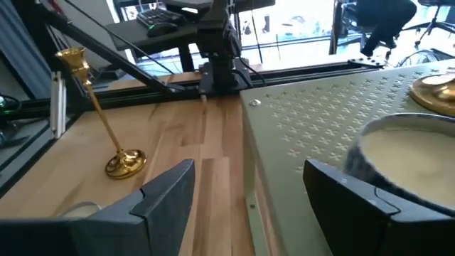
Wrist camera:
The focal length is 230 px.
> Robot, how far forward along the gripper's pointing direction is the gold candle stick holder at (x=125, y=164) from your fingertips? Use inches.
9.0 in
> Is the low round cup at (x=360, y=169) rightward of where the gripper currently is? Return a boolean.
true
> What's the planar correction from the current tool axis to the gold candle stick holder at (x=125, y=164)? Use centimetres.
left 18.3 cm, then down 12.8 cm
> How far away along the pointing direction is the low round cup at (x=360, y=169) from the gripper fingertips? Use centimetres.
0.6 cm
